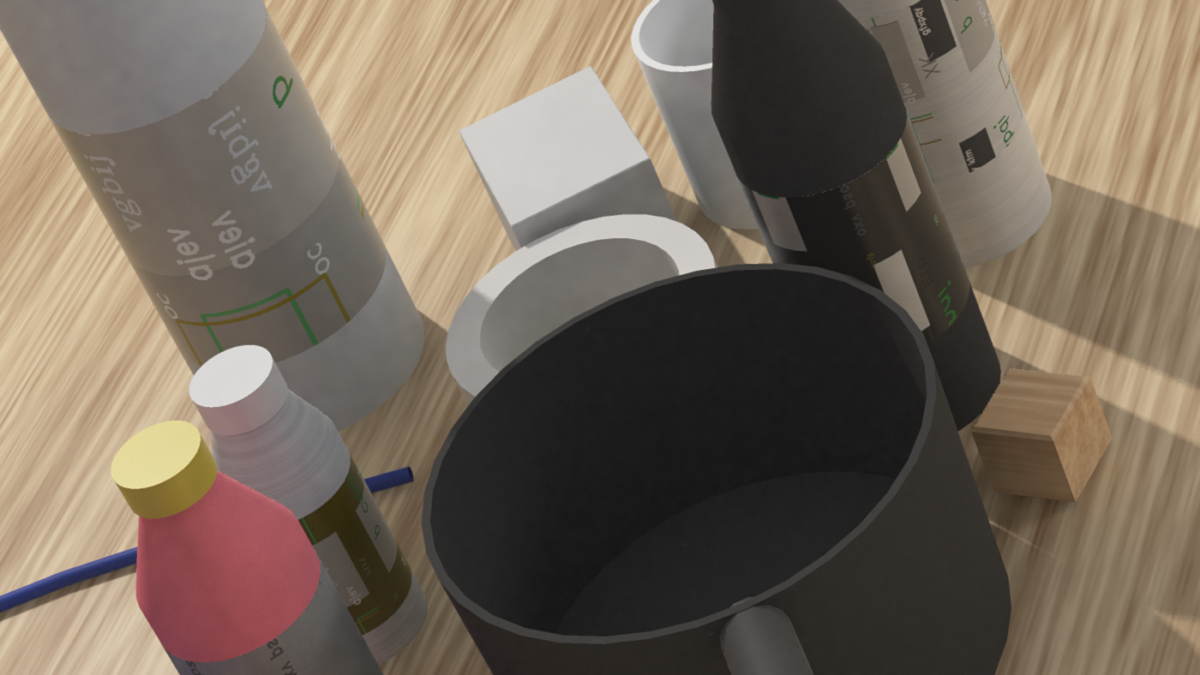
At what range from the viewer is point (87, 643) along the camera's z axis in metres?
1.273

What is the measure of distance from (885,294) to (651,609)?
0.133 m

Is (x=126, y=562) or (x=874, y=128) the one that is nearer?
(x=874, y=128)

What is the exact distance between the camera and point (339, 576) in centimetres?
118.3

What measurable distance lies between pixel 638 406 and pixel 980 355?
0.119m

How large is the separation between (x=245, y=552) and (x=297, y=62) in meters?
0.491

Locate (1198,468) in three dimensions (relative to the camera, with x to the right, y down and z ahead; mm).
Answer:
(196, 43, 1140)

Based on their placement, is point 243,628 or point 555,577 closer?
point 243,628

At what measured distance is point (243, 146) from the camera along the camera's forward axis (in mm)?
1244

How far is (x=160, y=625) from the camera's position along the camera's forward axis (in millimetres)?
1088

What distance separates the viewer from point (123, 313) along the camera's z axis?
1.429 metres

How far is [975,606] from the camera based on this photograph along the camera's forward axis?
108.7 cm

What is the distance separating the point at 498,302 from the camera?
1265mm

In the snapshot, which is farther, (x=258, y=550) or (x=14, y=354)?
(x=14, y=354)

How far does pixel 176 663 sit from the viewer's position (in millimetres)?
1104

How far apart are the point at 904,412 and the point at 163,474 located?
249 mm

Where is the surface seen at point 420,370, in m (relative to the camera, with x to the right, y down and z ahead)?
(-0.068, 0.013, 1.329)
